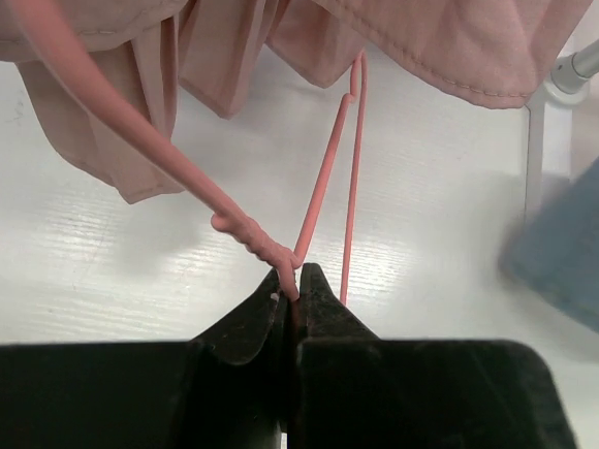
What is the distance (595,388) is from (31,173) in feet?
1.562

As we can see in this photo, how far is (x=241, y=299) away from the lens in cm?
29.0

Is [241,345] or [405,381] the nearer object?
[405,381]

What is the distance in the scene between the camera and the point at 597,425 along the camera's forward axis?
0.332 meters

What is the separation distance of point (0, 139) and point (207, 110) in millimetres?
137

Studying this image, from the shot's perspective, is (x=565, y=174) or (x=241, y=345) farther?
(x=565, y=174)

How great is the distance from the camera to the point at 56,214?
0.275 m

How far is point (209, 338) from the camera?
0.081m

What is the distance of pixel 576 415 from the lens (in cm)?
33.0

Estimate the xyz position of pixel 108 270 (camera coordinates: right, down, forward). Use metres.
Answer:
(-0.128, 0.031, 0.276)

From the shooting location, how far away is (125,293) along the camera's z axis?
0.903 ft

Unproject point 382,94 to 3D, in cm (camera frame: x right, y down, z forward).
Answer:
(7.1, -11.1, 34.2)

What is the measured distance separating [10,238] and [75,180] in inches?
2.14

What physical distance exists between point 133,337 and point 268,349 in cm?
22.8

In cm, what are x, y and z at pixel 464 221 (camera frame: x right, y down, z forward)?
(14.1, -0.3, 33.9)

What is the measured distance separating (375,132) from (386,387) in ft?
1.056

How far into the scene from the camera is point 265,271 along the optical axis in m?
0.297

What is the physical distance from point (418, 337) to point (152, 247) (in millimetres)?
211

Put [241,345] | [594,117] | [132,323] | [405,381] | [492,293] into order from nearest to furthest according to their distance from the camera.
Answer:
[405,381]
[241,345]
[132,323]
[492,293]
[594,117]

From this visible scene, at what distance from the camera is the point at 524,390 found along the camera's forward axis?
0.099 feet

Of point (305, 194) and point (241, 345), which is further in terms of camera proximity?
point (305, 194)

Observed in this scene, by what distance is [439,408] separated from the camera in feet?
0.097

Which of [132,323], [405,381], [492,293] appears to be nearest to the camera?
[405,381]
